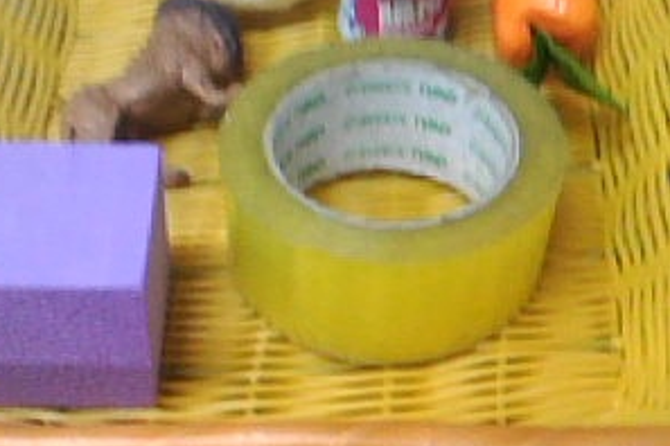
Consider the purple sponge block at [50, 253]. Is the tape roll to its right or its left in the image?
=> right
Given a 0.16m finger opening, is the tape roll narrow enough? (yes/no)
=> yes
